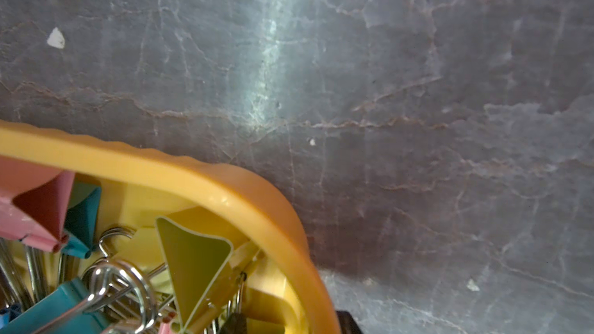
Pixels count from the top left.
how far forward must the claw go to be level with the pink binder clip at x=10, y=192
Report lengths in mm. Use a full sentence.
Along the tool axis, the pink binder clip at x=10, y=192 sits beyond the tool tip by 13 mm.
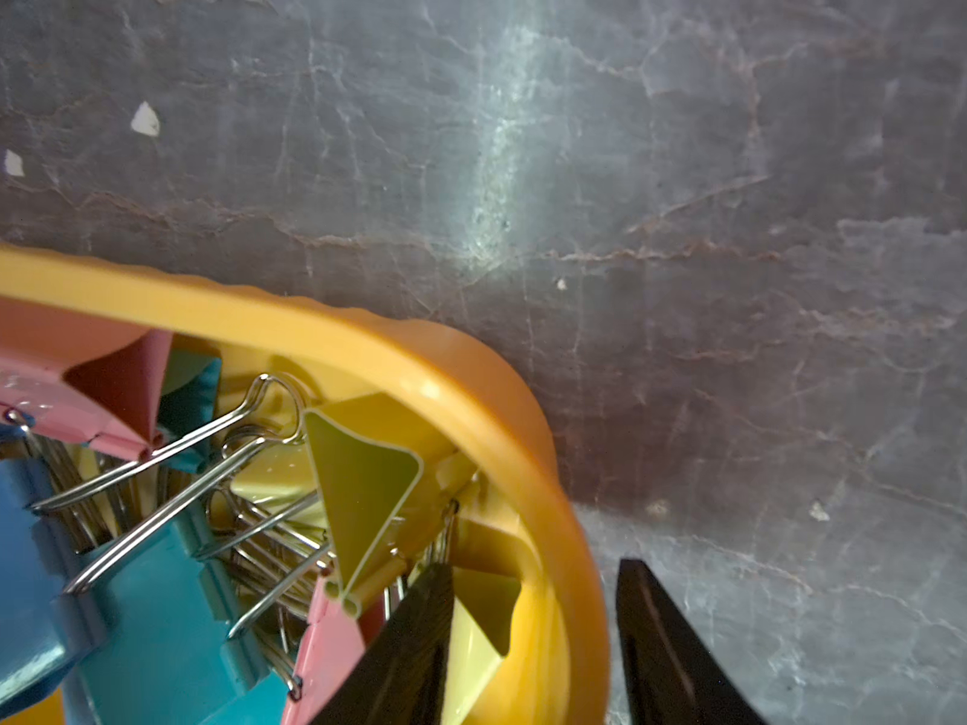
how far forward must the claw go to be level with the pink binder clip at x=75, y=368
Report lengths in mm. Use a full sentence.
Along the tool axis, the pink binder clip at x=75, y=368 sits beyond the tool tip by 14 mm.
